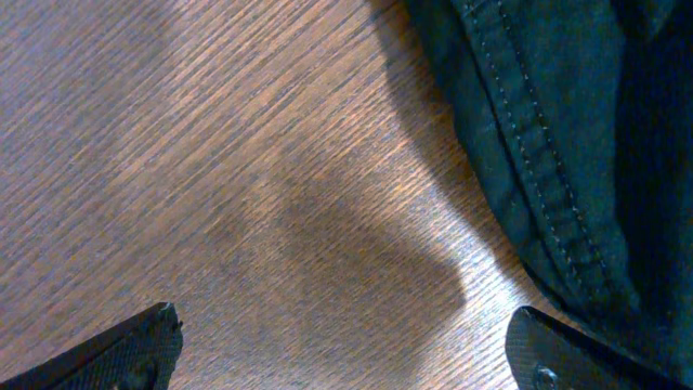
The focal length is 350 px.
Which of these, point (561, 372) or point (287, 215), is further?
point (287, 215)

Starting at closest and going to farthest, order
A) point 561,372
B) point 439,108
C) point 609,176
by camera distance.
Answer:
point 561,372 < point 609,176 < point 439,108

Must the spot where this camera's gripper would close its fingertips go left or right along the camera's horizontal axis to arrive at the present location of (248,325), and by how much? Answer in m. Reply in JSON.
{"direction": "left", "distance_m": 0.033}

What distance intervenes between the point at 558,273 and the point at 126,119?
0.15m

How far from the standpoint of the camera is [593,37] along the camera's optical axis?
0.10 metres

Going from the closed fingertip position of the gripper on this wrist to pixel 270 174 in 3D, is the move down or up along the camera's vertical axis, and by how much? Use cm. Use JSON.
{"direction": "up", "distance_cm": 4.1}

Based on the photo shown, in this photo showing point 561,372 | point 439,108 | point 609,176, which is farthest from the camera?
point 439,108

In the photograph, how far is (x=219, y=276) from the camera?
122mm

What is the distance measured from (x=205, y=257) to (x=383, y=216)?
0.06 m

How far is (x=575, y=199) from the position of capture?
0.308 ft

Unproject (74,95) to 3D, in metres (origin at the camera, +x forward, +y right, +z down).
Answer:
(0.122, -0.094, -0.034)

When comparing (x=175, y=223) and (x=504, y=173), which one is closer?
(x=504, y=173)

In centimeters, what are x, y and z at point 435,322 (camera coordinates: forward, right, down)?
(11.8, 3.1, 4.3)

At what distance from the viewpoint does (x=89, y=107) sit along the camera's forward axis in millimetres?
122

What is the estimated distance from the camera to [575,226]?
94mm

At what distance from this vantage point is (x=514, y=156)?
96 mm

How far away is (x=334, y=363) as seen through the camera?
0.396ft

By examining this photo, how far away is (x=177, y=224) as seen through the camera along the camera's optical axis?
122mm

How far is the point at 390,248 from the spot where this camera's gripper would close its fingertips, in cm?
3.2

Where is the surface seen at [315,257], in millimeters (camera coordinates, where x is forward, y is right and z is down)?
(119, -9, 22)

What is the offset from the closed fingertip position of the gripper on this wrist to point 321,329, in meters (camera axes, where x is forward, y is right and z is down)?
(0.026, -0.007, 0.012)

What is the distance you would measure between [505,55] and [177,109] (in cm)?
10.4

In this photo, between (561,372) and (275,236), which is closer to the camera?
(561,372)

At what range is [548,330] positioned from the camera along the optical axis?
7.8 centimetres

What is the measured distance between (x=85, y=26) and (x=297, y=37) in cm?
7.5

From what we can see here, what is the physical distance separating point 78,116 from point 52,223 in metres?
0.04

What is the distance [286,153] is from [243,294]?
0.167 ft
